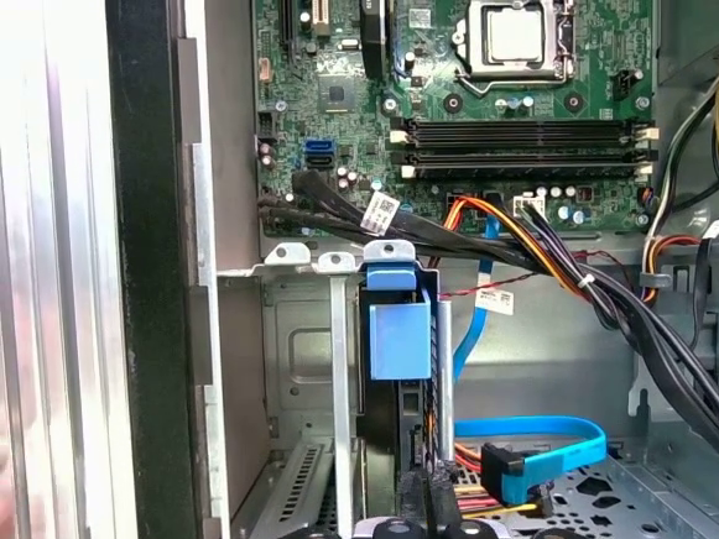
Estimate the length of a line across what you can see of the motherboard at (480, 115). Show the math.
True size ≈ 24.1 cm
Edges: (258, 115), (651, 115)
Size in pixels = 651 − 258 = 393 px
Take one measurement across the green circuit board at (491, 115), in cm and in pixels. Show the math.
True size ≈ 24.0 cm
Edges: (259, 115), (651, 115)
Size in pixels = 651 − 259 = 392 px
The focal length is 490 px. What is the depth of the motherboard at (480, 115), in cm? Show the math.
Distance = focal length × true size / size in pixels = 490 × 24.1 / 393 = 30.0 cm
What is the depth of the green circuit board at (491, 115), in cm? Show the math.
Distance = focal length × true size / size in pixels = 490 × 24.0 / 392 = 30.0 cm
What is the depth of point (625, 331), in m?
0.246
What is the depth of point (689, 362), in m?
0.226
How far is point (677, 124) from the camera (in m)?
0.311
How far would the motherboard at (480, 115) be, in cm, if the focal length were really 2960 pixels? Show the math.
Distance = focal length × true size / size in pixels = 2960 × 24.1 / 393 = 181.5 cm
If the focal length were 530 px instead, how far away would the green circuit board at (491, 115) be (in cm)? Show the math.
Distance = focal length × true size / size in pixels = 530 × 24.0 / 392 = 32.4 cm
